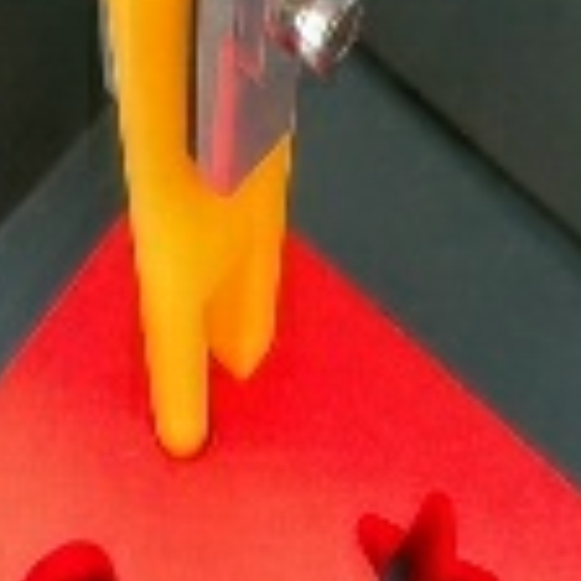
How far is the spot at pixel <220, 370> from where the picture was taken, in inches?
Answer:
Roughly 8.7 inches.
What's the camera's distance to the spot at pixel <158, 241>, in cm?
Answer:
It's about 15.2 centimeters away.
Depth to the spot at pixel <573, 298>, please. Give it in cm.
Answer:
30.8 centimeters from the camera.
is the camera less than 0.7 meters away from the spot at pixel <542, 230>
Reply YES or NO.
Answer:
YES
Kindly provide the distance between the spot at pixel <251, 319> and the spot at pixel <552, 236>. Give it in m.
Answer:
My estimate is 0.156 meters.
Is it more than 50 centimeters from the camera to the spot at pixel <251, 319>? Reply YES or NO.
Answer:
NO
